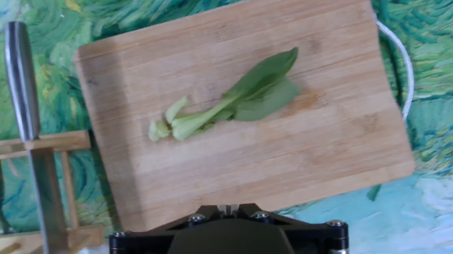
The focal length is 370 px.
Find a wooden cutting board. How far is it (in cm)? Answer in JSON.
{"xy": [325, 149], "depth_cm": 41.7}
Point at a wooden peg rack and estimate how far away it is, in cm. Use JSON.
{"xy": [66, 142], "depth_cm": 40.2}
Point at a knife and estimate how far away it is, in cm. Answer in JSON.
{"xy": [19, 57], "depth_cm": 35.4}
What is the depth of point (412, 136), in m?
0.428
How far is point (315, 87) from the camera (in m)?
0.416
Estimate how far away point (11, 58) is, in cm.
35.2
